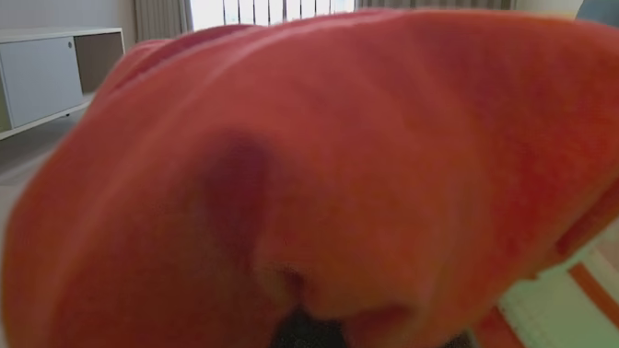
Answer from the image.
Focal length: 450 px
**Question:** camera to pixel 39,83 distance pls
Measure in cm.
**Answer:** about 187.0 centimetres

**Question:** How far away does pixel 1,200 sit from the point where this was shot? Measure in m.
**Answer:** about 1.598 metres

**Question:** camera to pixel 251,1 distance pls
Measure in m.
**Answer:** about 3.590 metres

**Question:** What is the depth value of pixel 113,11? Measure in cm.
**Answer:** about 316.0 centimetres

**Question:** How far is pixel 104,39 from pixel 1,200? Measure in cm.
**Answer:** about 108.3 centimetres

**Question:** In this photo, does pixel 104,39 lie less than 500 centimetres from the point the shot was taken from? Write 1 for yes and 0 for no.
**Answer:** 1

